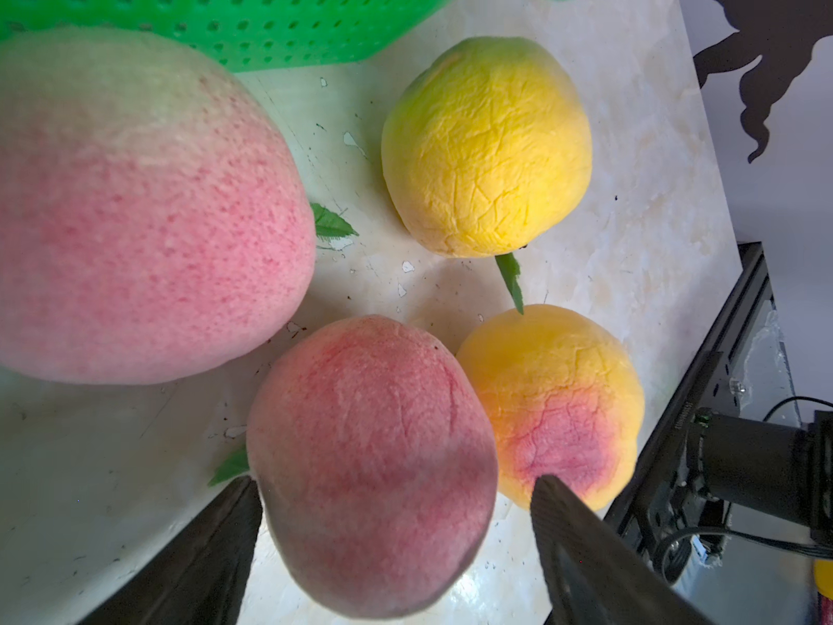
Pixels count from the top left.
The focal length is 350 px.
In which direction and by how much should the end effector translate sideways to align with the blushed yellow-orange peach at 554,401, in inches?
2.2 in to the right

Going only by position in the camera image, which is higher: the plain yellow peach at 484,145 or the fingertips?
the plain yellow peach at 484,145

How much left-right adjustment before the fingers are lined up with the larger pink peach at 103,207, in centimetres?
4.5 cm to the left

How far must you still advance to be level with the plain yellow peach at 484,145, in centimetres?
about 5.2 cm

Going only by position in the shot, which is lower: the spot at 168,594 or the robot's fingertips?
the spot at 168,594

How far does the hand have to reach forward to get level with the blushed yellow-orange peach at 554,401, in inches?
about 1.1 in

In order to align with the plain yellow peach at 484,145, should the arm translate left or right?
right

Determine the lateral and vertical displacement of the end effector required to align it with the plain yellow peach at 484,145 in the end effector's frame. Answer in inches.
1.1 in to the right and 3.1 in up

